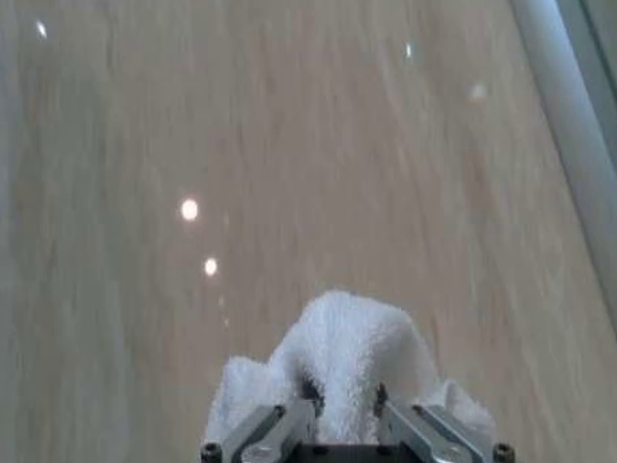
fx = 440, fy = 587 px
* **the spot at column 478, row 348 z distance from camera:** 294 mm
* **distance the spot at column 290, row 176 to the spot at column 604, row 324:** 236 mm
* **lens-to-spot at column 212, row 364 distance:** 276 mm
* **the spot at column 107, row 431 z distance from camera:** 261 mm
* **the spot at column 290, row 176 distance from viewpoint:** 314 mm
